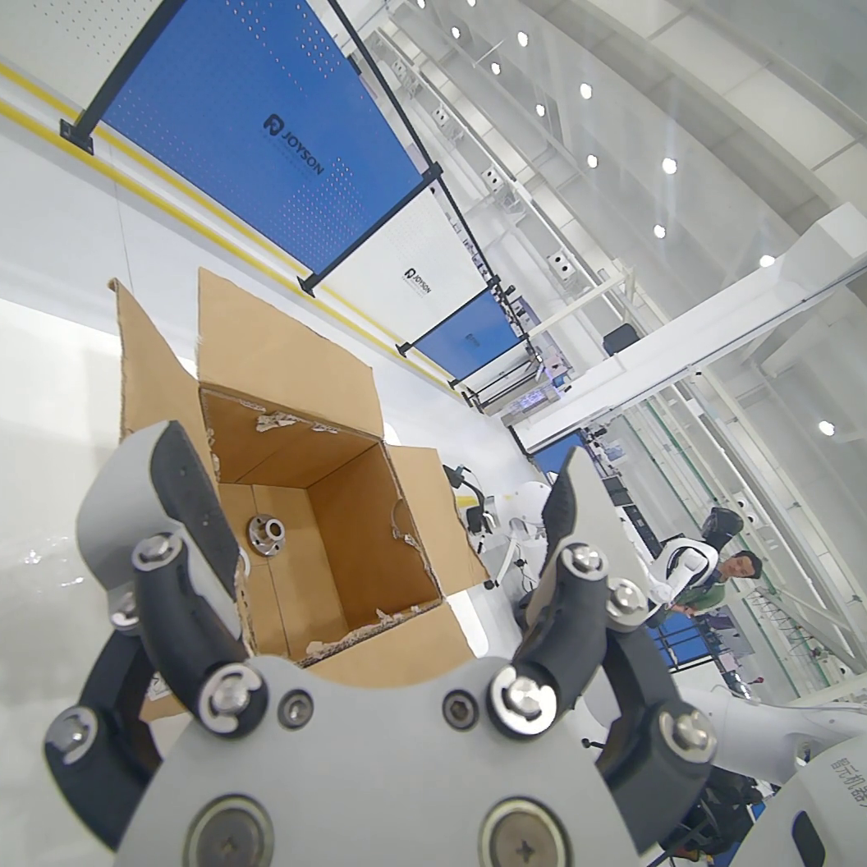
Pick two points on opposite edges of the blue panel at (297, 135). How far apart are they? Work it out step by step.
True size: about 142.5 cm
Endpoints: (160, 27), (394, 212)
Size in pixels = sqrt((394 - 160)^2 + (212 - 27)^2) = 298 px
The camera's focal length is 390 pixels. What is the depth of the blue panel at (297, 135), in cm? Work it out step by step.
Depth = focal length * true size / size in pixels = 390 * 142.5 / 298 = 186.5 cm
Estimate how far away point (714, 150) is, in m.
4.367
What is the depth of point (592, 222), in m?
5.897
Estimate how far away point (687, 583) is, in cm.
223.6
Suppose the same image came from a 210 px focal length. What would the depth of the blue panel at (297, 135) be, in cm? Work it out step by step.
Depth = focal length * true size / size in pixels = 210 * 142.5 / 298 = 100.4 cm
